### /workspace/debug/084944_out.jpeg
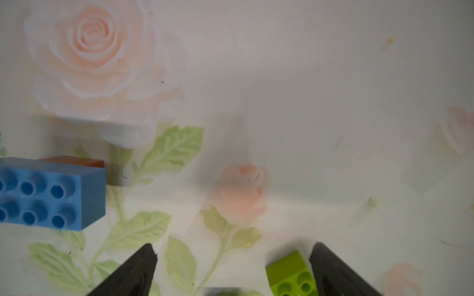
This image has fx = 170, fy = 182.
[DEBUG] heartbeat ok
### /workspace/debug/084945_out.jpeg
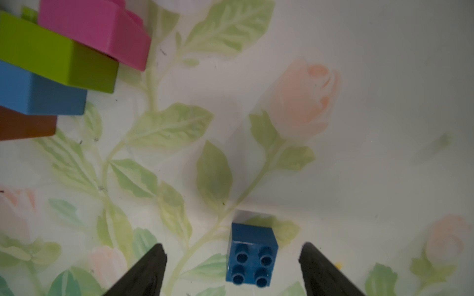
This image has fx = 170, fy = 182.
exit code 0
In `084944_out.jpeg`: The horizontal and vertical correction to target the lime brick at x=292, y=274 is 2 inches to the right and 2 inches down.
